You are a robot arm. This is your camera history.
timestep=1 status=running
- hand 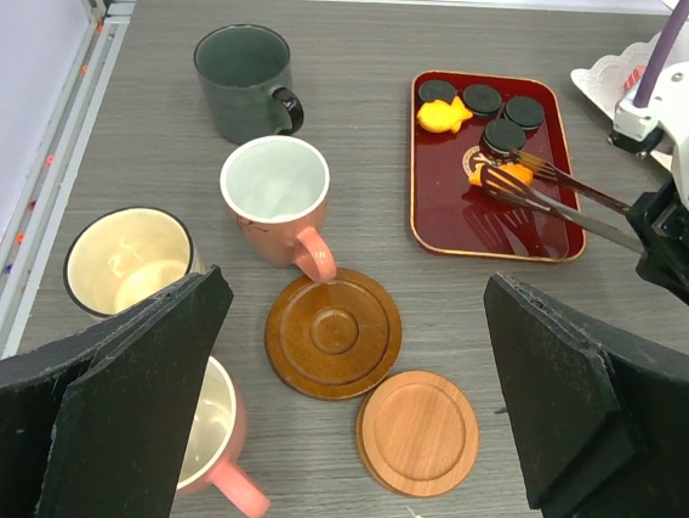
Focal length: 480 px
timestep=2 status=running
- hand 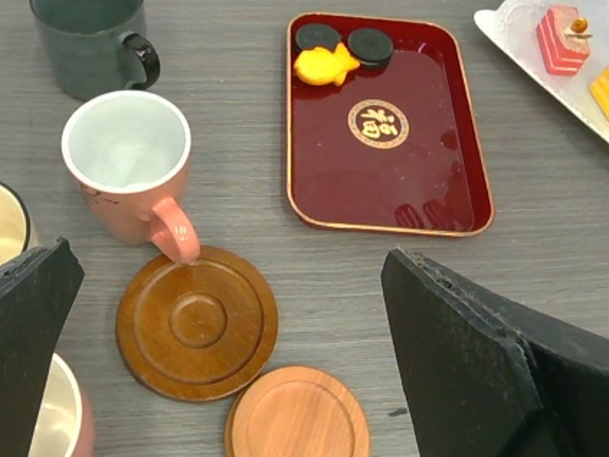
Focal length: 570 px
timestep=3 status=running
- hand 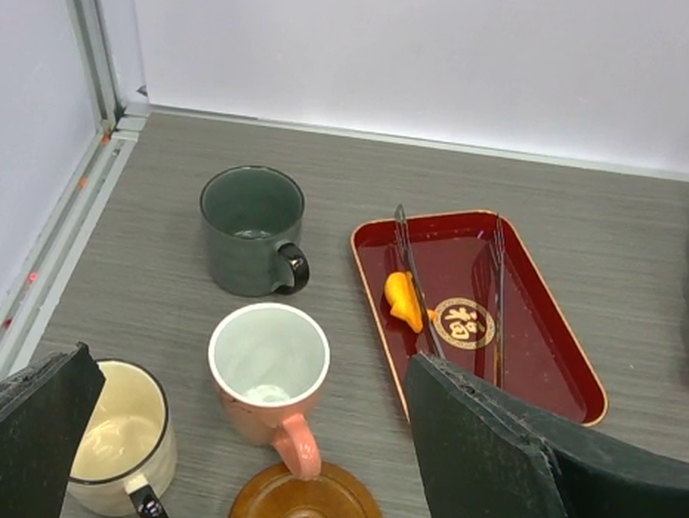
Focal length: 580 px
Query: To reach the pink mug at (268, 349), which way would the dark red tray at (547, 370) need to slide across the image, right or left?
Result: Left
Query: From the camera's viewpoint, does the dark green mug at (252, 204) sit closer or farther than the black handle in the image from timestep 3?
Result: Farther
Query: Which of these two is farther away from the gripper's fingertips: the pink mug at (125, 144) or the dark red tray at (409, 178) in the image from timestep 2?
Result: The dark red tray
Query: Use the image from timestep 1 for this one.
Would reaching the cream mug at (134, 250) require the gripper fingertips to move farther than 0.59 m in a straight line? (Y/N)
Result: N
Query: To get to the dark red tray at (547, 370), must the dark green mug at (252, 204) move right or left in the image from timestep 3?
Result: Right
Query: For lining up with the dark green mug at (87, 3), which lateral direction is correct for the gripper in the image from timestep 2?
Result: Left
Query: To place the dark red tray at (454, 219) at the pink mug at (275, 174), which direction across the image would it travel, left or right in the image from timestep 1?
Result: Left
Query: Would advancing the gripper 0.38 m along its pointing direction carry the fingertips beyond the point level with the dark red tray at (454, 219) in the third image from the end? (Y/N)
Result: Y
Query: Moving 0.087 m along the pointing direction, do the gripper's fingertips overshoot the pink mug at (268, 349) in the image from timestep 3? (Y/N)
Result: N
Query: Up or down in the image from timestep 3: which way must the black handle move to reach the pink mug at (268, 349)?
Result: Up
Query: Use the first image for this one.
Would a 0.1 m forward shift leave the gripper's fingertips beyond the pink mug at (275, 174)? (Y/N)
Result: N
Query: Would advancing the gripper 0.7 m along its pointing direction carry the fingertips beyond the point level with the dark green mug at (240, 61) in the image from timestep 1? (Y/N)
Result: Y
